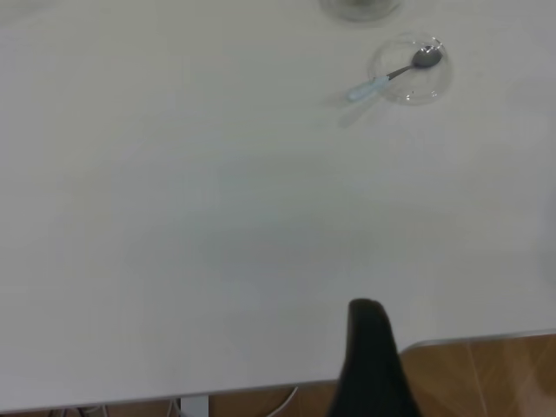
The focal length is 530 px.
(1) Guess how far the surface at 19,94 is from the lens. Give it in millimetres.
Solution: 581
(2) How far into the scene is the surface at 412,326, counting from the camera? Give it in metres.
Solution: 0.466
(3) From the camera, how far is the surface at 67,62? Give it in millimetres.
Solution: 599
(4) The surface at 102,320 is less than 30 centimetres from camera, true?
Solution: no
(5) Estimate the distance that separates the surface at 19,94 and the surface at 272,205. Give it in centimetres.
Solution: 30.7
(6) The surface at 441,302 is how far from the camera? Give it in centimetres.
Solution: 47.4
